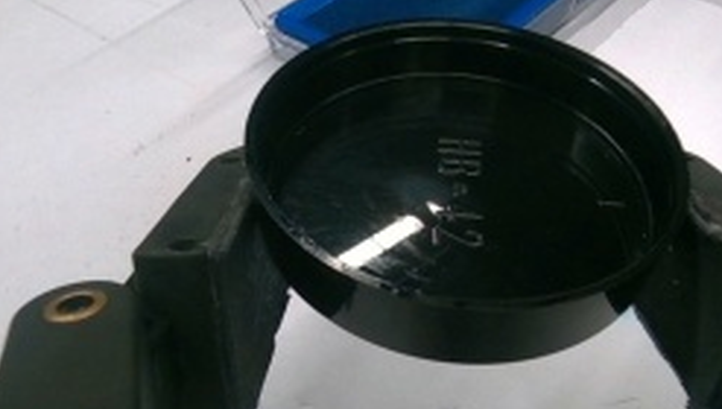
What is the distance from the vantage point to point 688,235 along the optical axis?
0.08 meters

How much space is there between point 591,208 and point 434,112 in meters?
0.04

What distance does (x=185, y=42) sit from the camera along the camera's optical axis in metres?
0.28

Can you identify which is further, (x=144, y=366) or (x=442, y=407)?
(x=442, y=407)

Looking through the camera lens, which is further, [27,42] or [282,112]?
[27,42]

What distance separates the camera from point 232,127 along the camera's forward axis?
239 millimetres

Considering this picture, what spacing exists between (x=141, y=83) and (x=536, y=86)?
19.6cm

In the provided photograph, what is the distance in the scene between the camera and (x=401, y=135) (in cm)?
11.4

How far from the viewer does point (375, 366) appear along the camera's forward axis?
162mm

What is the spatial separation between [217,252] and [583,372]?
4.28 inches

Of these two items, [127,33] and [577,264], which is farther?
[127,33]

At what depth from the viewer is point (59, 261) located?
208 millimetres

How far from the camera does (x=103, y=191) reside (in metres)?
0.23

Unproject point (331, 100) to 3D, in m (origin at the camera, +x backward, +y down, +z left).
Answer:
(-0.116, -0.019, 0.005)

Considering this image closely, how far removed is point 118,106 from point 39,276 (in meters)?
0.08

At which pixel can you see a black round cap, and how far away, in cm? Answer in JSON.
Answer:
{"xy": [469, 185], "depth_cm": 10.4}

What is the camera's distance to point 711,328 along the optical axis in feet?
0.25

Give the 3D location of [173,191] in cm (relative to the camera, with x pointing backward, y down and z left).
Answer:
(-22.1, -0.4, 6.2)
